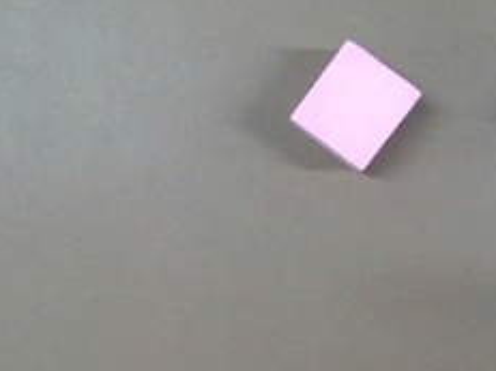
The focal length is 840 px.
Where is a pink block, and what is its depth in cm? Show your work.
Location: (359, 101)
Edge pixels: (324, 146), (383, 68)
Size in the image = √((383 - 324)² + (146 - 68)²) = 98 px
Actual size ≈ 6.3 cm
Distance from the camera = focal length · actual size / size in the image = 840 · 6.3 / 98 = 54.0 cm
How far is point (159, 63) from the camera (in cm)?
59.4
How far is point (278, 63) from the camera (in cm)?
59.5
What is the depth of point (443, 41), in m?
0.594
